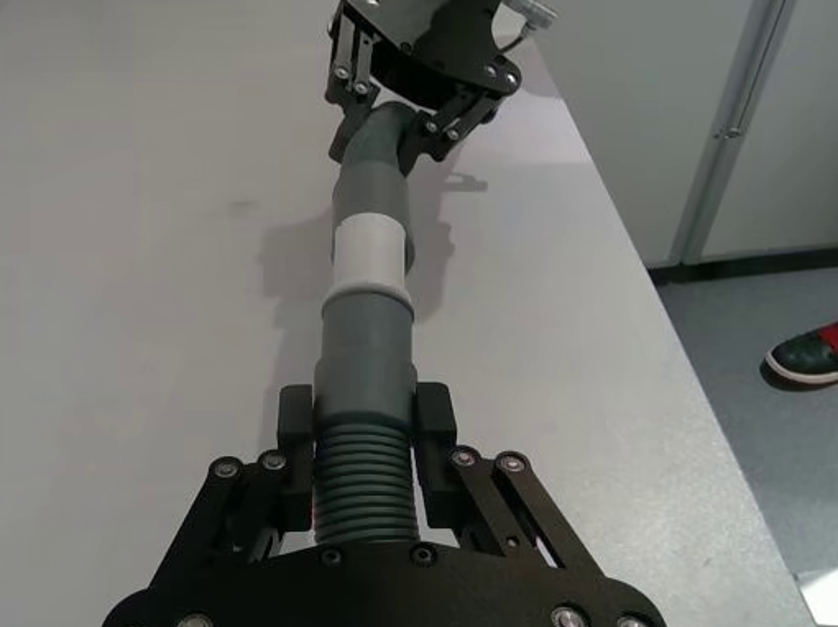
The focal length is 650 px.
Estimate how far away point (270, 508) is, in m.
0.142
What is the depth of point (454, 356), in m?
0.276
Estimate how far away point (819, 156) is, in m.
1.068
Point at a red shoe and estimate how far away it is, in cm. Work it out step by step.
Pixel: (822, 356)
Opposite edges: (814, 330), (836, 382)
Apparent span = √((836 - 814)² + (382 - 330)²) = 56 px
Physical span ≈ 9.1 cm
Depth = focal length × physical span / apparent span = 650 × 9.1 / 56 = 105.6 cm
